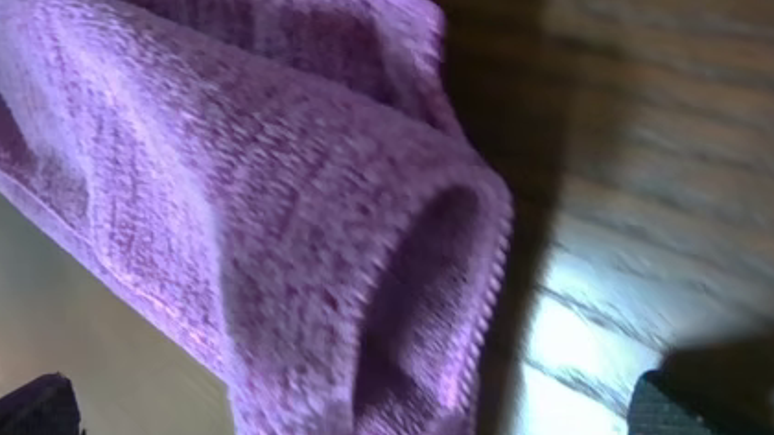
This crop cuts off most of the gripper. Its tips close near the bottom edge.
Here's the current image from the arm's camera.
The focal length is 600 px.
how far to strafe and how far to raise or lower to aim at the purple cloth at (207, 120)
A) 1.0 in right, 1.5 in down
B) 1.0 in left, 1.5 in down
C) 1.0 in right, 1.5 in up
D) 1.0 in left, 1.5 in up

D

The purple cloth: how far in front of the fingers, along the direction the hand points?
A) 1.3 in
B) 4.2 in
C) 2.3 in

A

